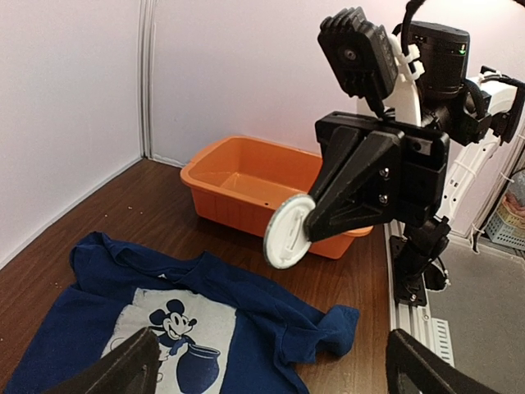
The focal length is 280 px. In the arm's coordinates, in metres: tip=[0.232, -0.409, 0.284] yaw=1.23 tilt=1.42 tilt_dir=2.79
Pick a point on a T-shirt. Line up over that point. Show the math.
T-shirt: at (232, 332)
Where the gripper would land: below the picture
Error right in the picture ≈ -0.025 m
Error up in the picture ≈ 0.160 m
Picture right, in the arm's axes = (cos(yaw), sin(yaw)) = (cos(1.23), sin(1.23)) = (0.334, 0.942)
Picture up, in the arm's axes = (-sin(yaw), cos(yaw)) = (-0.942, 0.334)
Move = error right × picture right + error up × picture up = -0.025 × (0.334, 0.942) + 0.160 × (-0.942, 0.334) = (-0.159, 0.030) m
Target = tip + move = (0.232, -0.409) + (-0.159, 0.030) = (0.073, -0.379) m
Length of the move = √((-0.159)² + 0.030²) = 0.162 m
Already lined up (within 0.02 m)? 0.162 ≥ 0.02, so no
